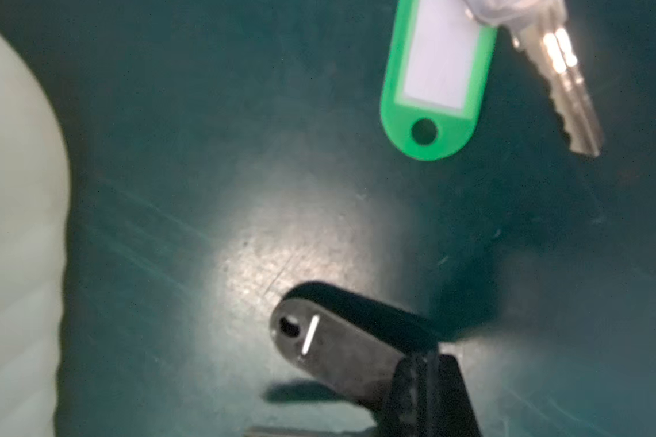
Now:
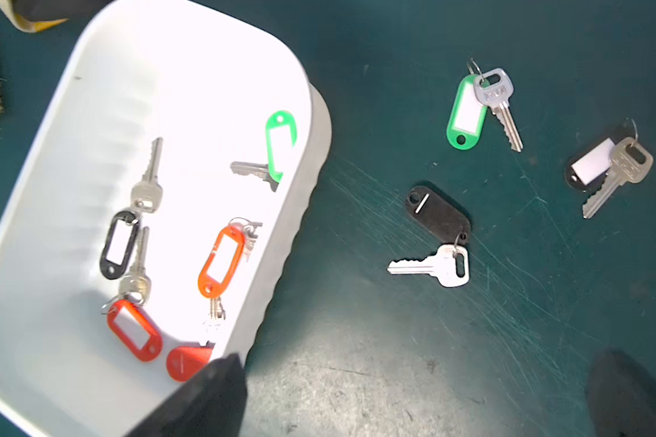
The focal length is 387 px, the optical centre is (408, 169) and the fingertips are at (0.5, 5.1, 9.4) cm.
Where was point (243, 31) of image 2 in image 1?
out of view
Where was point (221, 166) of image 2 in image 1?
out of view
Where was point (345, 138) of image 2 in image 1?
[112, 142]
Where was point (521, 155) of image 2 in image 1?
[598, 165]
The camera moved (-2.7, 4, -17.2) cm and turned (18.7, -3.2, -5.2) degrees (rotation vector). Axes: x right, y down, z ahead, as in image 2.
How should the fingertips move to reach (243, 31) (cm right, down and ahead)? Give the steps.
Match in image 1: out of view, so can't triangulate
Depth ≈ 22.0 cm
Right of the camera ≈ -9.4 cm
Down from the camera ≈ -7.3 cm
From the fingertips = (right, down, depth) - fingertips = (-9.4, -7.3, 22.0) - (0.5, 5.1, 9.4) = (-9.9, -12.4, 12.6) cm
Between the fingers? no
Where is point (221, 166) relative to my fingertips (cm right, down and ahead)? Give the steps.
Match in image 1: out of view, so can't triangulate
Depth ≈ 28.4 cm
Right of the camera = (x - centre x) · depth / focal length = (221 - 408) · 28.4 / 387 = -13.7 cm
Down from the camera = (y - centre y) · depth / focal length = (166 - 169) · 28.4 / 387 = -0.2 cm
From the fingertips = (right, down, depth) - fingertips = (-13.7, -0.2, 28.4) - (0.5, 5.1, 9.4) = (-14.2, -5.3, 19.0) cm
Between the fingers? no
